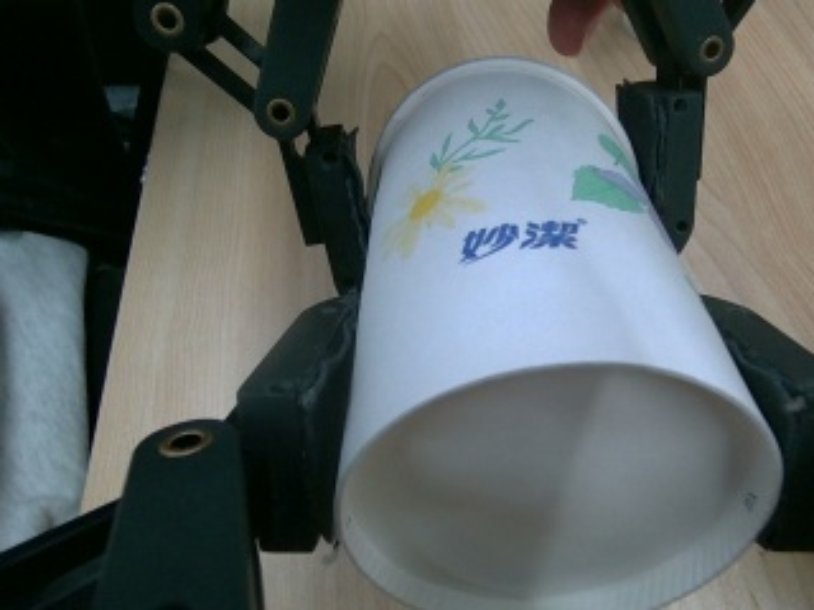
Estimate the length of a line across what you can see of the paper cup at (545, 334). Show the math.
True size ≈ 4.5 cm
Edge pixels: (359, 334), (716, 334)
Size in the image = 716 − 359 = 357 px
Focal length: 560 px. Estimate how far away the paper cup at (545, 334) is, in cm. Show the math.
Depth = focal length × true size / size in the image = 560 × 4.5 / 357 = 7.1 cm
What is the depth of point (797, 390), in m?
0.065
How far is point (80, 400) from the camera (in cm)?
23.2
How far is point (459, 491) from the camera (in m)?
0.068
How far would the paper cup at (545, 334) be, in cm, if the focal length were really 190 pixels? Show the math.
Depth = focal length × true size / size in the image = 190 × 4.5 / 357 = 2.4 cm
